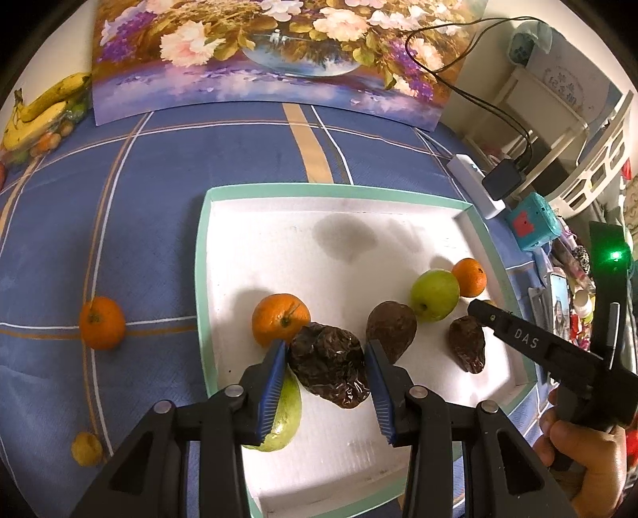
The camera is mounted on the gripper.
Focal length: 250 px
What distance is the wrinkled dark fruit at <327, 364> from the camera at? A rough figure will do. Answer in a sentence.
The depth is 4 in.
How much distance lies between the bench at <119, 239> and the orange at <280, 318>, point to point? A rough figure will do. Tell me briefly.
Around 6 in.
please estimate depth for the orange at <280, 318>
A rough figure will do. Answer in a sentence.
I'd say 5 in.
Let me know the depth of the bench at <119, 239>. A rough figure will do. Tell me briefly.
6 in, roughly.
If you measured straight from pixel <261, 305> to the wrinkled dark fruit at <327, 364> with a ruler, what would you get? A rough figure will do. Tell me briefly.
approx 2 in
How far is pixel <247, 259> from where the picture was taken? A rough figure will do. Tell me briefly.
About 7 in from the camera.
